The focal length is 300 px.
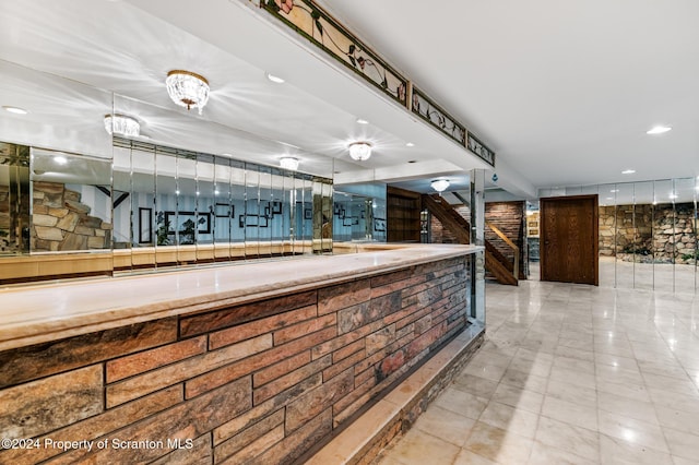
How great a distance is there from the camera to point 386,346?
2207mm

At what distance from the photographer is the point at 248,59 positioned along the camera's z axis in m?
1.56

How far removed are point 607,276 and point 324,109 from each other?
378 inches

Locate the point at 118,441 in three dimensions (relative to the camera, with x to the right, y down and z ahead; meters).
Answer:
(-0.74, 0.67, 0.96)

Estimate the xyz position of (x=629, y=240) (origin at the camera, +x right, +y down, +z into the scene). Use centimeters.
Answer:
(805, 24, 859)

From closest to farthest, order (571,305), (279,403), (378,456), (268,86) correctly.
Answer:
1. (279,403)
2. (378,456)
3. (268,86)
4. (571,305)

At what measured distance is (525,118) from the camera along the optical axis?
2945 mm

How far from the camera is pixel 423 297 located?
272 centimetres

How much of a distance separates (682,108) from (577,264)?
5866 millimetres

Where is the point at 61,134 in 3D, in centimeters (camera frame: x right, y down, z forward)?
(-151, -51, 157)

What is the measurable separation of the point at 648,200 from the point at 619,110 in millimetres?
7520

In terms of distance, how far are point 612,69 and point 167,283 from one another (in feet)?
9.83

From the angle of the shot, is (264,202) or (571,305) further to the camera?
(571,305)

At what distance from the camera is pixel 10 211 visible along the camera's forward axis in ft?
4.53

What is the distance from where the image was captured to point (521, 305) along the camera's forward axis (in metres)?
5.55

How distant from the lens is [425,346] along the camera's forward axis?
8.99 ft

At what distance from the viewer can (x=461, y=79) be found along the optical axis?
2215 mm

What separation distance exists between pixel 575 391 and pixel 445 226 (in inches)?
248

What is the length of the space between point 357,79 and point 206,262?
182 cm

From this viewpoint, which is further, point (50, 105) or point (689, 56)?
point (689, 56)

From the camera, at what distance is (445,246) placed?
3.98 meters

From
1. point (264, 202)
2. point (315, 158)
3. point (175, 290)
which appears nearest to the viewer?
point (175, 290)

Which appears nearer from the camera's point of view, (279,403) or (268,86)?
(279,403)
